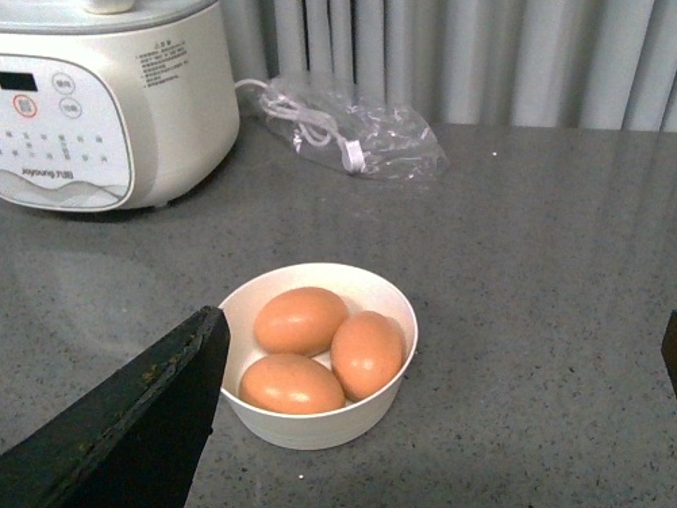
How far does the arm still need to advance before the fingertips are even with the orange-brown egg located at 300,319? about 16.8 cm
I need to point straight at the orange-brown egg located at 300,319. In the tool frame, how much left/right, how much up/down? left: 6.3 cm / down: 15.1 cm
